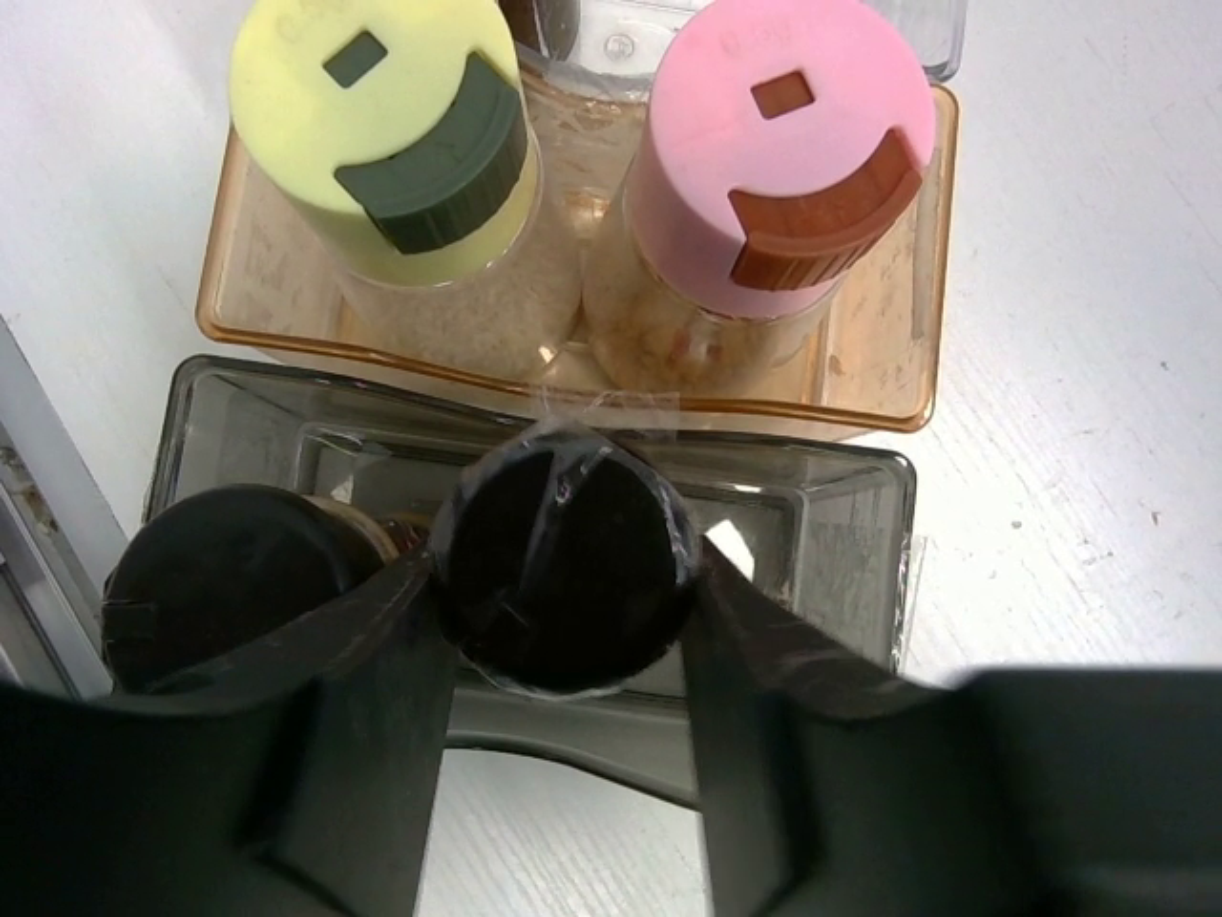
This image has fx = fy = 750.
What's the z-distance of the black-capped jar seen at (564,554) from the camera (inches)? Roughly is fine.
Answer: Around 4 in
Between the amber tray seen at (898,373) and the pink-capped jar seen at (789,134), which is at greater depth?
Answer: The amber tray
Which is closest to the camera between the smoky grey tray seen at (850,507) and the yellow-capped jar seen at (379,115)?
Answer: The yellow-capped jar
